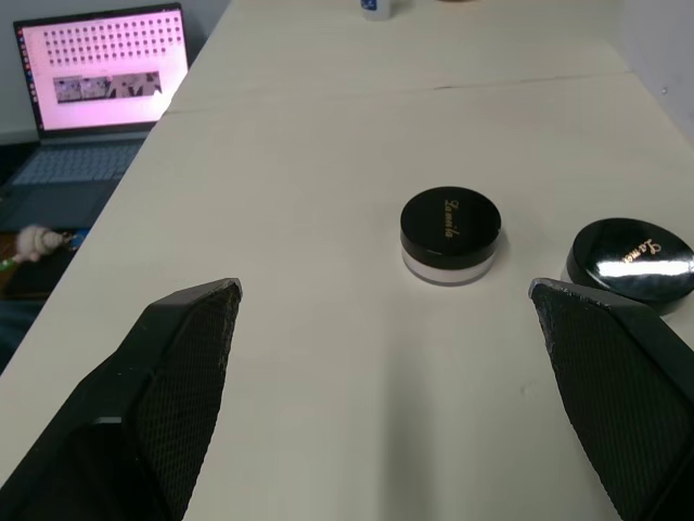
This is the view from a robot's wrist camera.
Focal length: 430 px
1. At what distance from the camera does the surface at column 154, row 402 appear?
6.0 cm
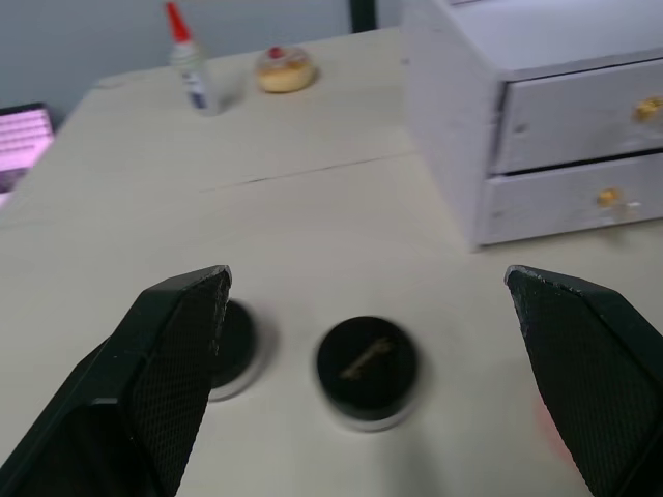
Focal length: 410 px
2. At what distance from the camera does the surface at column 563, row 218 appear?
26.2 cm
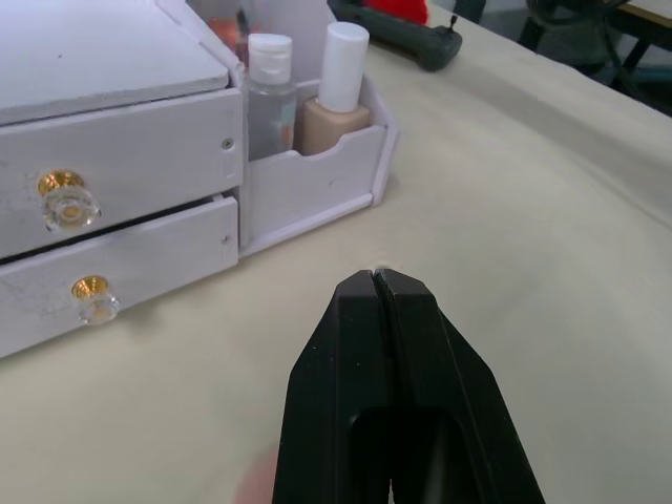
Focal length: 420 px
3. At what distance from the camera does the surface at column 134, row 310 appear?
22.7 cm
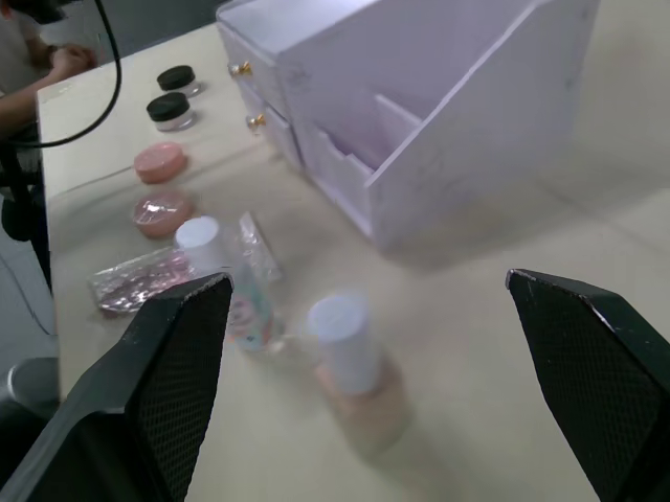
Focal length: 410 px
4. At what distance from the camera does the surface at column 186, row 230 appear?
20.9 cm
